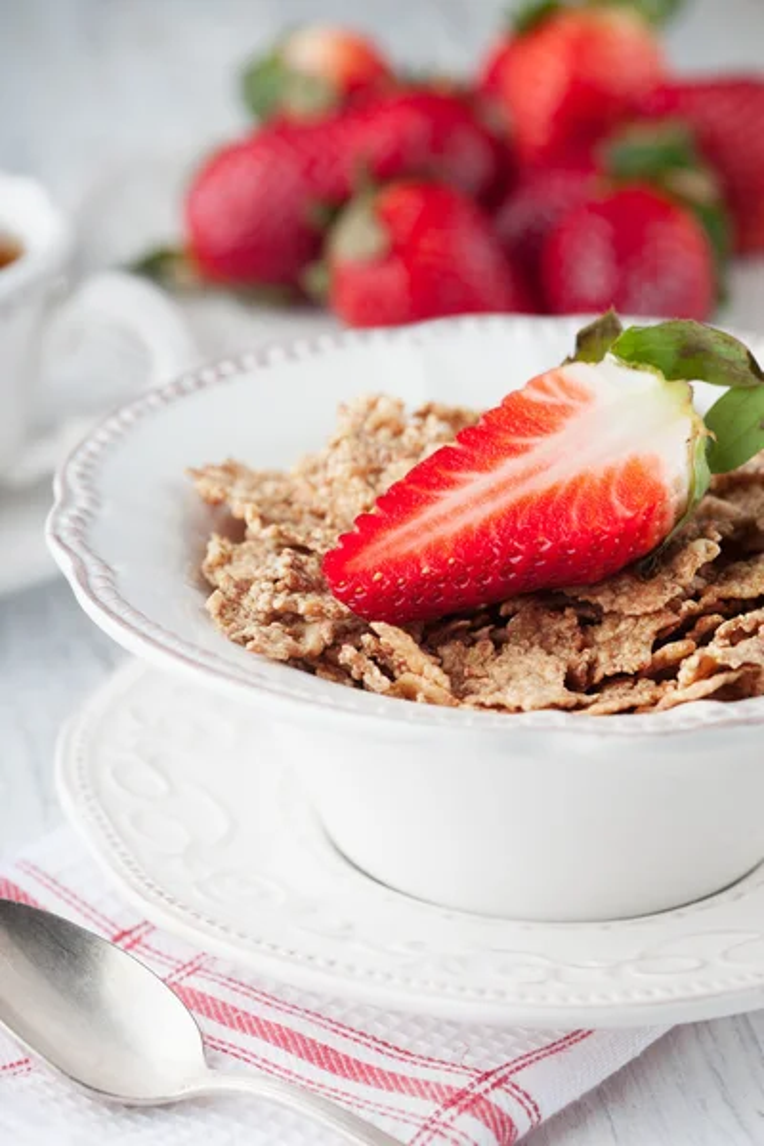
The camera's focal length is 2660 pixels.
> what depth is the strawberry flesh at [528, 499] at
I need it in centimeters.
32 centimeters
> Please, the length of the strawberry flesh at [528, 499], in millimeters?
48 millimeters
